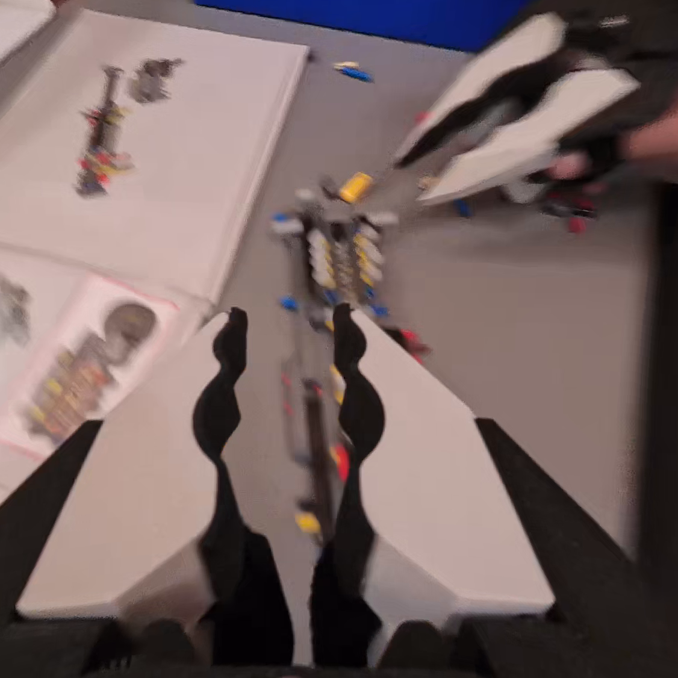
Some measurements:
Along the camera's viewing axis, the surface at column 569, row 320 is 0.296 metres out.
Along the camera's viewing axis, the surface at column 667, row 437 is 0.248 metres out.
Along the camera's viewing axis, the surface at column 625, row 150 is 0.276 metres out.
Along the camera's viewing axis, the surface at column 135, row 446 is 0.084 metres out.
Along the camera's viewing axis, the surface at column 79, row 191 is 0.300 metres out.
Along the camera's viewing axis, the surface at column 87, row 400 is 0.225 metres out.
